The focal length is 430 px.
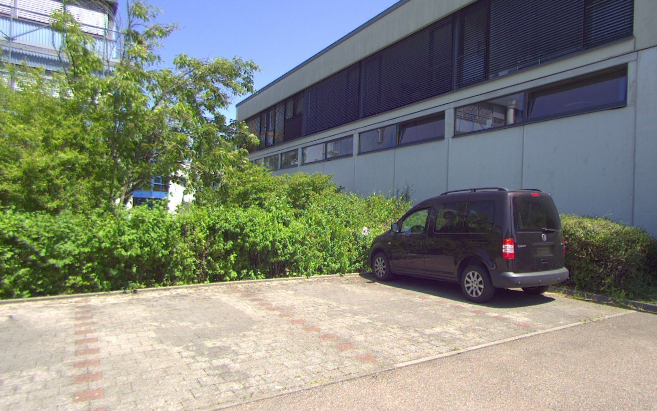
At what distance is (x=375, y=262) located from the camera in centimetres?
940

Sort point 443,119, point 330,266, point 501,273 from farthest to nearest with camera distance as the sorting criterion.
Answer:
point 443,119
point 330,266
point 501,273

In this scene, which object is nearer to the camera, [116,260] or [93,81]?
[116,260]

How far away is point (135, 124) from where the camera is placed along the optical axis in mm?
8639

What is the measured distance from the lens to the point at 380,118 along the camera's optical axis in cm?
1736

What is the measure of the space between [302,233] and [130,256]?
11.4 ft

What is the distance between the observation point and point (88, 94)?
30.0 ft

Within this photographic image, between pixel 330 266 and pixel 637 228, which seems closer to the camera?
pixel 637 228

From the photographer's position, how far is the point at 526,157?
11455 millimetres

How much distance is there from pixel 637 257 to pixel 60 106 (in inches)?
445

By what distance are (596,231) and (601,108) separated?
3851 millimetres

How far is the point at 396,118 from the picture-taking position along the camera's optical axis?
16.6 metres

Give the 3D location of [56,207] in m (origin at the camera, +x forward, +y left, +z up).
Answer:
(7.91, 4.80, -0.04)

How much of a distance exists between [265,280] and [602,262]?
628 cm

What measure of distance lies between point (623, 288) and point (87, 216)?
9184 mm

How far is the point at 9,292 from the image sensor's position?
712 cm

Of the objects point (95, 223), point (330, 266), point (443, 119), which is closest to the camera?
point (95, 223)

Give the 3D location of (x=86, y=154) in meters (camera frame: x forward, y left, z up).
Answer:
(8.87, 4.81, 0.99)

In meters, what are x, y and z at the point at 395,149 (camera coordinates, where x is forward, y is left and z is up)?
(16.45, -2.61, 2.09)

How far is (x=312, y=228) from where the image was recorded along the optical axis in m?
10.1

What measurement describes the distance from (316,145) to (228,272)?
16.6 m

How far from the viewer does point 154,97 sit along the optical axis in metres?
9.41
